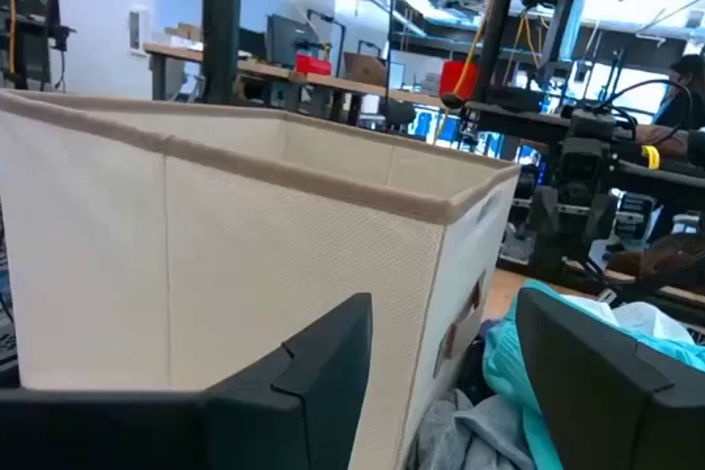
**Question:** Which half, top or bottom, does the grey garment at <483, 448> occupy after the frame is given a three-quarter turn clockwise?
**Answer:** top

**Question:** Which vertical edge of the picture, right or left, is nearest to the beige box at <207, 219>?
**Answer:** left

